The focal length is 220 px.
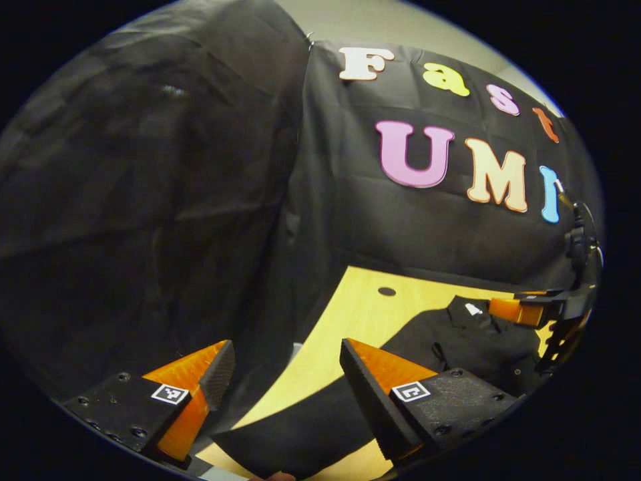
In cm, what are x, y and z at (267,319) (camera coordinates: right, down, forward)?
(-19.0, 33.9, 72.3)

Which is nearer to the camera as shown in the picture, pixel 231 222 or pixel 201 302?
pixel 201 302

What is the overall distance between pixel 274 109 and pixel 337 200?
0.497 m

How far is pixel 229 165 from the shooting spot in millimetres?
374

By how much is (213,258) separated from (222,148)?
0.247 m

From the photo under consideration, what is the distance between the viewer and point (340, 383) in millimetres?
243

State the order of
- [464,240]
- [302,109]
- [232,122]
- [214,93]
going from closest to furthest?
[214,93], [232,122], [464,240], [302,109]

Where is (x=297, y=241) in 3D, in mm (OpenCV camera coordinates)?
(-97, 5, 892)

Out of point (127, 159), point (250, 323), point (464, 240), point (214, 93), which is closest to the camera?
point (127, 159)

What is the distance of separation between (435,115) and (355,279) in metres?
0.826

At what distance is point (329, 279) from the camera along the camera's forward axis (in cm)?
97.7

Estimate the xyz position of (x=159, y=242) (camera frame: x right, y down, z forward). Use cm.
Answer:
(-22.3, 0.2, 23.4)

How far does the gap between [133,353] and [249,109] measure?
60.5cm

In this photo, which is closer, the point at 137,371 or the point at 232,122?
the point at 137,371

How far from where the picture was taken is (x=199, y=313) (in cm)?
33.2

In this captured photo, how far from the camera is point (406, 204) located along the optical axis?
0.790 m

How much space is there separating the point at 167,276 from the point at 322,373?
289mm

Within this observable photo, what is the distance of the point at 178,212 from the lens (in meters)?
0.262

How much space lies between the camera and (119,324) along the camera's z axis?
15.9cm

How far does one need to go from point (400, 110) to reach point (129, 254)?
39.90 inches

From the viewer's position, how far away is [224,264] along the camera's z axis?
1.326 ft

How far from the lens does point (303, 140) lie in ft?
2.787
